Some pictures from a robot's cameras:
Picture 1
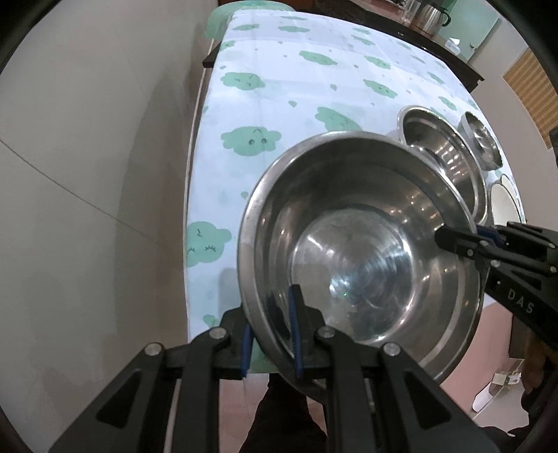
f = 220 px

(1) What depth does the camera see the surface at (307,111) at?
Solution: The surface at (307,111) sits about 244 millimetres away.
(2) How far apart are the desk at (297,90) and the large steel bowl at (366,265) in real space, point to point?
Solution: Estimated: 254 millimetres.
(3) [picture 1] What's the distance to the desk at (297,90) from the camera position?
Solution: The depth is 251 millimetres.
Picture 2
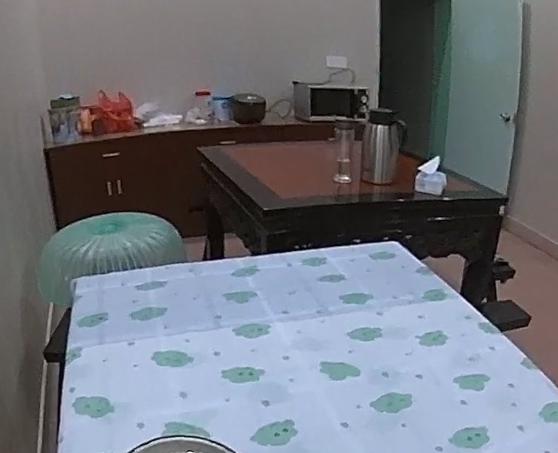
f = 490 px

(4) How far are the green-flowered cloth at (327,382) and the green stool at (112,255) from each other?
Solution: It's about 1096 millimetres.
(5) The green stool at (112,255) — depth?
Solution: It's 1605 millimetres away.
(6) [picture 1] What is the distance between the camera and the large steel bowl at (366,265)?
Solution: 157 millimetres from the camera.
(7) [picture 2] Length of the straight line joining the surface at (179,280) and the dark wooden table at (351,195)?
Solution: 749 millimetres
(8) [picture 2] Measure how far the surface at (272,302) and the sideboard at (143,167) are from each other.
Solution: approx 2407 millimetres
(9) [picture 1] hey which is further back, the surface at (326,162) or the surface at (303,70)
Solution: The surface at (303,70) is the farther one.
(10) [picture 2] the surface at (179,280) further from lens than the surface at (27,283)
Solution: no
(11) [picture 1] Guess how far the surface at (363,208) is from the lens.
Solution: It's 163 millimetres away.
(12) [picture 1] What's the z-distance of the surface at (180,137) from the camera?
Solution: 815 millimetres.
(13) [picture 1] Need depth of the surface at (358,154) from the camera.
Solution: Approximately 134 millimetres.
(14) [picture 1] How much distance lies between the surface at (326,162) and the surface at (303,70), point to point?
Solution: 263 millimetres or so.
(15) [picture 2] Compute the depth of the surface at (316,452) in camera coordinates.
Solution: I'd estimate 591 millimetres.
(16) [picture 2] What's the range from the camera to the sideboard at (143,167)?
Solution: That's 3134 millimetres.
